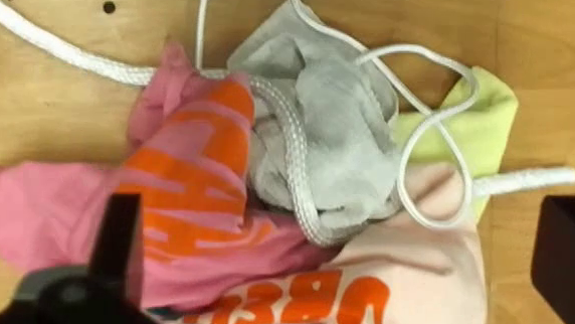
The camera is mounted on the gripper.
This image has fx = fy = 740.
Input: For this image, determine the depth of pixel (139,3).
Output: approximately 51.8 cm
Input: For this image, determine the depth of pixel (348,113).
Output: approximately 46.4 cm
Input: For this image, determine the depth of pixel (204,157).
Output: approximately 43.8 cm
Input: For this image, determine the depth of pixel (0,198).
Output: approximately 48.6 cm
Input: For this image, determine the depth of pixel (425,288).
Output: approximately 47.2 cm
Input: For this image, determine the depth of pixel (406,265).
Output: approximately 47.3 cm
